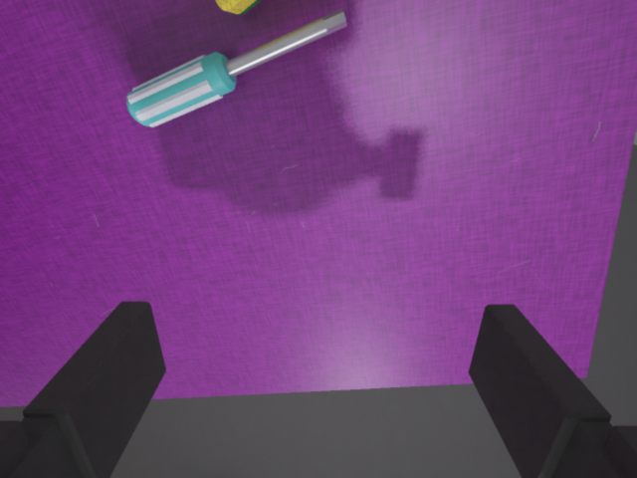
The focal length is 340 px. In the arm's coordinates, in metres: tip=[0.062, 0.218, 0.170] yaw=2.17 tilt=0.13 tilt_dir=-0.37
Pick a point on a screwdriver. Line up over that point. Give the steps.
Screwdriver: at (216, 75)
Where the gripper would land: (343, 171)
Error right in the picture ≈ -0.066 m
Error up in the picture ≈ 0.056 m
Picture right, in the arm's axes = (cos(yaw), sin(yaw)) = (cos(2.17), sin(2.17)) = (-0.564, 0.826)
Picture up, in the arm's axes = (-sin(yaw), cos(yaw)) = (-0.826, -0.564)
Move = error right × picture right + error up × picture up = -0.066 × (-0.564, 0.826) + 0.056 × (-0.826, -0.564) = (-0.009, -0.086) m
Target = tip + move = (0.062, 0.218) + (-0.009, -0.086) = (0.053, 0.132) m
Distance to move = √((-0.009)² + (-0.086)²) = 0.086 m
Already lined up (within 0.02 m)? 0.086 ≥ 0.02, so no
